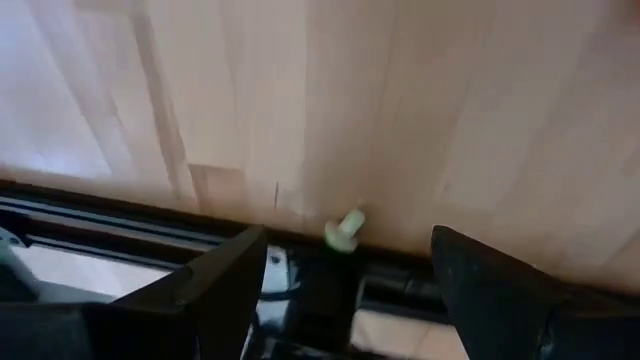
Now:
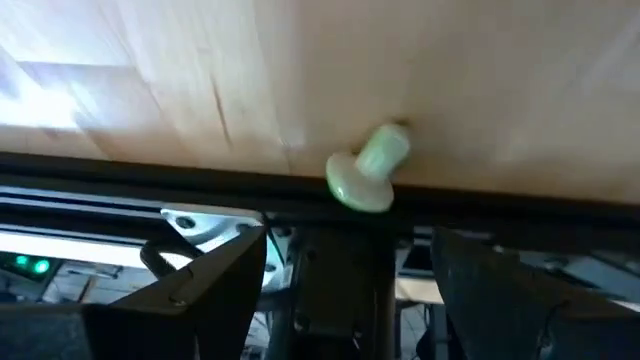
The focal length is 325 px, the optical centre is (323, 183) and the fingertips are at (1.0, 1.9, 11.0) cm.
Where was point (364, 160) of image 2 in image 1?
[343, 225]
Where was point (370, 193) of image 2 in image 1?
[344, 242]
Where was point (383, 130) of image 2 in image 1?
[354, 211]
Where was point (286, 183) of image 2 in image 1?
[301, 236]
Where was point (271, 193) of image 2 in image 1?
[293, 241]
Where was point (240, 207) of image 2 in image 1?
[274, 245]
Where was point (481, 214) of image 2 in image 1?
[403, 265]
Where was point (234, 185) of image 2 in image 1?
[273, 235]
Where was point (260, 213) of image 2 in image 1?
[284, 249]
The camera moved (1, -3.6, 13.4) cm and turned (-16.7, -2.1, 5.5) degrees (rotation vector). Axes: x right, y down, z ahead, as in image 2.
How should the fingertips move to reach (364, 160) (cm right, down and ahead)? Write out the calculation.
In image 1: (343, 225)
Lens distortion: small
Corrected for the turn = (343, 225) rotated by (16.7, 2.1, -5.5) degrees = (355, 127)
Disparity in y = 127 − 160 = -33 px
Pixels from centre = 127 − 183 = -56 px
Depth = (focal length × move down − pixels from centre × move ahead) ÷ disparity = (325 × (-3.6) − (-56) × 13.4) ÷ (-33) = (-1170 − (-750.4)) ÷ (-33) = -419.6 ÷ (-33) = 12.7 cm
Right of the camera = (x − centre x) × depth ÷ focal length = (364 − 323) × 12.7 ÷ 325 = 1.6 cm
Down from the camera = (y − centre y) × depth ÷ focal length = (160 − 183) × 12.7 ÷ 325 = -0.9 cm
Offset = (right, down, depth) − fingertips = (1.6, -0.9, 12.7) − (1.0, 1.9, 11.0) = (0.6, -2.8, 1.7) cm
Is that point where the fingertips would close? no
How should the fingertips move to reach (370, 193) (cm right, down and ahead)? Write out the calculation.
In image 1: (344, 242)
Lens distortion: small
Corrected for the turn = (344, 242) rotated by (16.7, 2.1, -5.5) degrees = (357, 144)
Disparity in y = 144 − 193 = -49 px
Pixels from centre = 144 − 183 = -39 px
Depth = (focal length × move down − pixels from centre × move ahead) ÷ disparity = (325 × (-3.6) − (-39) × 13.4) ÷ (-49) = (-1170 − (-522.6)) ÷ (-49) = -647.4 ÷ (-49) = 13.2 cm
Right of the camera = (x − centre x) × depth ÷ focal length = (370 − 323) × 13.2 ÷ 325 = 1.9 cm
Down from the camera = (y − centre y) × depth ÷ focal length = (193 − 183) × 13.2 ÷ 325 = 0.4 cm
Offset = (right, down, depth) − fingertips = (1.9, 0.4, 13.2) − (1.0, 1.9, 11.0) = (0.9, -1.5, 2.2) cm
Is that point where the fingertips would close? no
